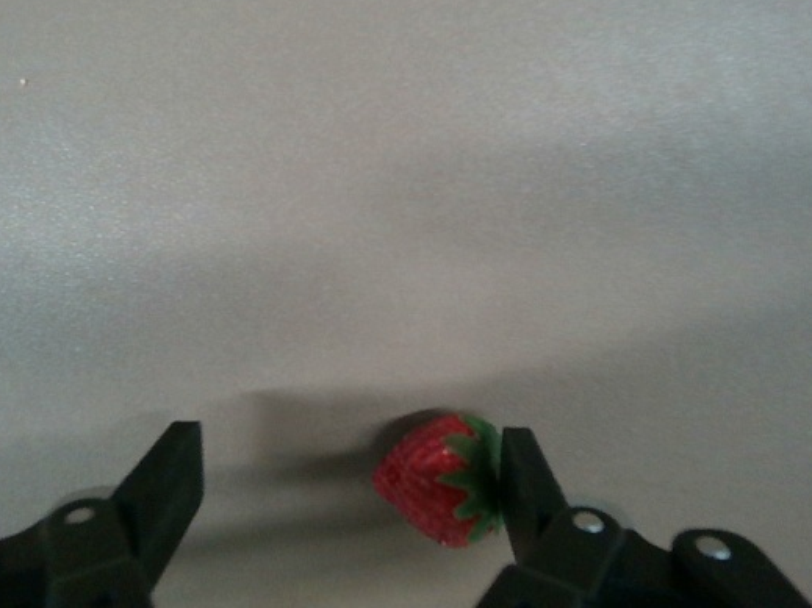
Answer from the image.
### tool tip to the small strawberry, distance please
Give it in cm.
2.8 cm.

